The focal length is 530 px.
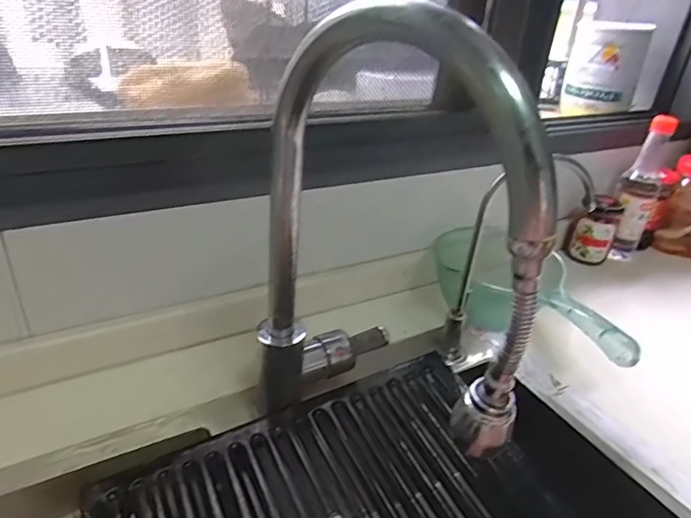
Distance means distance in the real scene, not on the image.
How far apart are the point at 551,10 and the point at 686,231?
454 millimetres

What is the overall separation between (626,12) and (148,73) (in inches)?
32.82

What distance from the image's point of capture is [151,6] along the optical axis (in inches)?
42.32

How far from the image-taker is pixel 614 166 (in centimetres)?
81.5

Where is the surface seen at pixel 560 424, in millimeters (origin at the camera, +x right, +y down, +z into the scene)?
(229, 176, 550)

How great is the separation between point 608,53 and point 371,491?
0.815 metres

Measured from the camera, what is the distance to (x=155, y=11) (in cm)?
107.8

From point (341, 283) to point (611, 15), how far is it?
767 millimetres

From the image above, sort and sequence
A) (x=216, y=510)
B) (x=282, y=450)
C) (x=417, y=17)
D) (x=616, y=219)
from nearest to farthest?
(x=417, y=17), (x=216, y=510), (x=282, y=450), (x=616, y=219)

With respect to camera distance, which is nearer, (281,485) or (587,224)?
(281,485)

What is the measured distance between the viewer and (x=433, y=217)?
0.650m

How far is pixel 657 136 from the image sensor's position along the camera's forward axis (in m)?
0.752

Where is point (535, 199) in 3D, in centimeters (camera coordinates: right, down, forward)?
(9.1, -2.9, 25.2)

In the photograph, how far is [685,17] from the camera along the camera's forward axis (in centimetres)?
85.1

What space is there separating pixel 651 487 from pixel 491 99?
42.6 centimetres

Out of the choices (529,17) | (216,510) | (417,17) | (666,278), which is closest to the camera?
(417,17)

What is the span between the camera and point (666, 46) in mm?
886

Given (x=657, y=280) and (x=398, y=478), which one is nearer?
(x=398, y=478)

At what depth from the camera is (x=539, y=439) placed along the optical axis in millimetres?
566

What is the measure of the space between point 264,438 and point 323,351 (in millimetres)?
96

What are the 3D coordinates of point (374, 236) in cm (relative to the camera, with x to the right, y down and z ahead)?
(3.8, -2.9, 68.1)

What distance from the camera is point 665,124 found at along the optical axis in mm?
724
